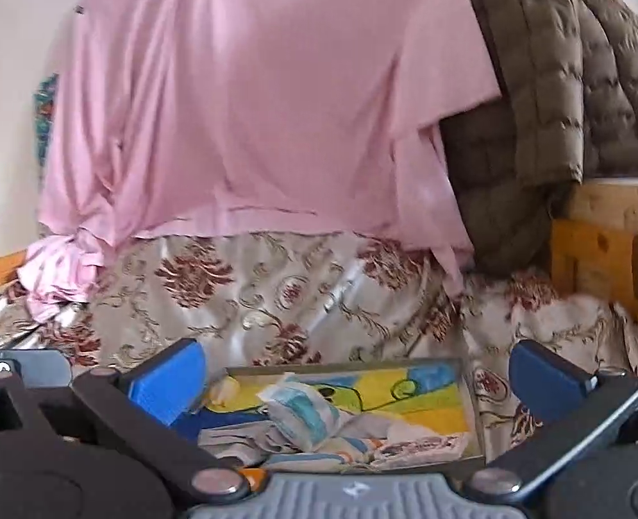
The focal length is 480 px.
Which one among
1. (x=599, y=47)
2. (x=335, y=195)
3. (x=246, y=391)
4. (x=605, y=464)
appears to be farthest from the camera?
(x=335, y=195)

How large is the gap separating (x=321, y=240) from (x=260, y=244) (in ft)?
0.395

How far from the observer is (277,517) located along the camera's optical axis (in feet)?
0.173

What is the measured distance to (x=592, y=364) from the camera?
0.458 meters

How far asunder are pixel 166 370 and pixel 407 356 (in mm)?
647

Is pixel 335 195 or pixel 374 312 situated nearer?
pixel 374 312

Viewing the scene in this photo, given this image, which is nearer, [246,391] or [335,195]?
[246,391]

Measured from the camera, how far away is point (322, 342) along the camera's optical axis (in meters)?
0.744

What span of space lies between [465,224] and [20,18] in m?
1.517

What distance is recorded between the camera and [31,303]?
0.807m

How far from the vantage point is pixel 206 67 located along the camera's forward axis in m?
1.159

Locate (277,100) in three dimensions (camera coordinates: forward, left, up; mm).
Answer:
(1180, 110, 409)

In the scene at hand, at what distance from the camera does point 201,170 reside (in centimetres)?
117.6

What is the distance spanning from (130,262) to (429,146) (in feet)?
2.155

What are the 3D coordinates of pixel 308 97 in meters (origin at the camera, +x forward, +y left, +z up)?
(1.181, 0.030, 0.416)

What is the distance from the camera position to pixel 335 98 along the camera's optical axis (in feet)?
3.868

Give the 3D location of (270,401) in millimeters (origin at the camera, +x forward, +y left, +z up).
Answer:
(450, 49, -138)

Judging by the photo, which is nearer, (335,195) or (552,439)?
(552,439)

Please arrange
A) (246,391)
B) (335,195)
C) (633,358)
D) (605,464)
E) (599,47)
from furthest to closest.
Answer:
(335,195) > (599,47) > (246,391) > (633,358) > (605,464)

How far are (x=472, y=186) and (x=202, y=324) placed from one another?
56.9 centimetres

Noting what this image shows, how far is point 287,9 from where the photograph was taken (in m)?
1.166

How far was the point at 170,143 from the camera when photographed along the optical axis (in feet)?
3.892

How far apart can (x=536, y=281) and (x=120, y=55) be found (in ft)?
3.985
